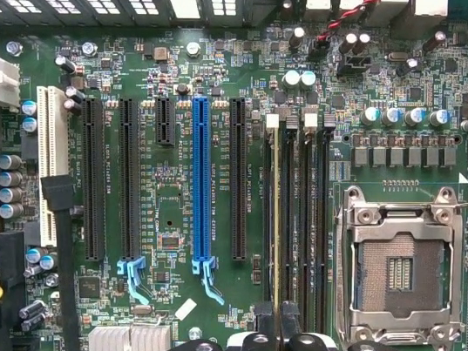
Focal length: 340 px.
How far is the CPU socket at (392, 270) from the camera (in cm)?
20.7
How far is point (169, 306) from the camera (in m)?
0.20
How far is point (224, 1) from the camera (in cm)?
16.9
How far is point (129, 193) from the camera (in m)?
0.19
